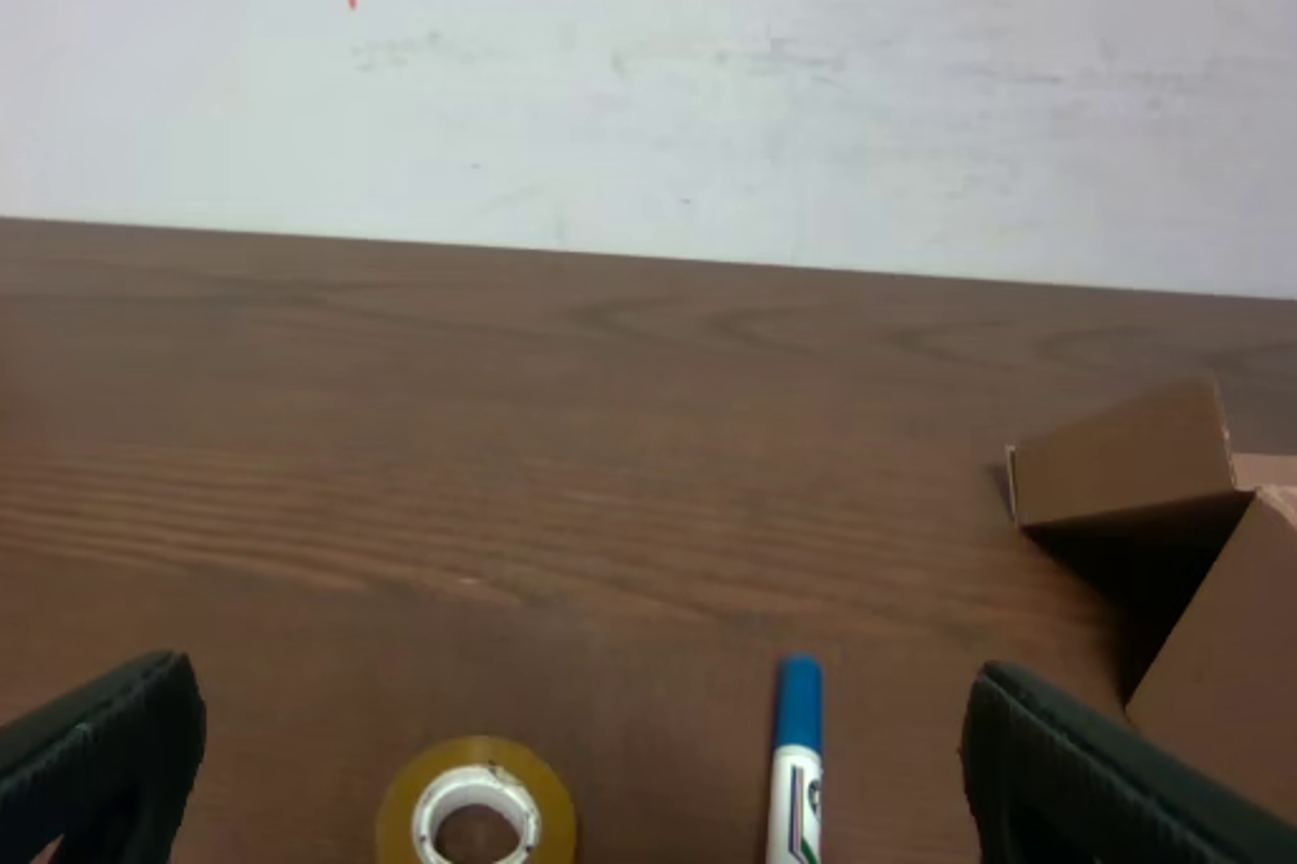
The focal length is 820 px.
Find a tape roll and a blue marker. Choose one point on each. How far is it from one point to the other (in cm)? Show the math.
Tape roll: pixel (482, 772), depth ≈ 23.9 cm
Blue marker: pixel (797, 761), depth ≈ 24.8 cm
Difference in the image plane ≈ 9.5 cm
Depth difference = 24.8 - 23.9 = 0.9 cm
Total distance = √(difference in the image plane² + depth difference²) = √(9.5² + 0.9²) = 9.5 cm
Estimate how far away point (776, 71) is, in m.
0.52
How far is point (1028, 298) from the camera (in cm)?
56.2
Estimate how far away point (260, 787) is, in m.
0.25
